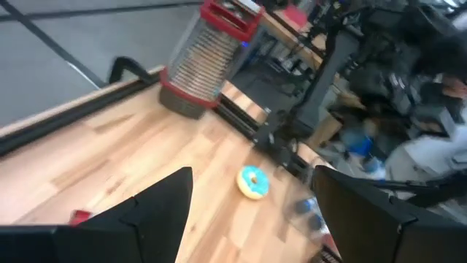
how about the metal grater located at (222, 26), up or down from the gripper axis in the gripper cam? Reply in plain English.
Move the hand up.
How far is the metal grater located at (222, 26) displaced sideways from the gripper fingers? Reply in plain English.
3.6 centimetres left, more or less.
If we only count the gripper's forward direction, how far is the metal grater located at (222, 26) from the fingertips? Reply in plain English.
About 41.1 centimetres along the axis.
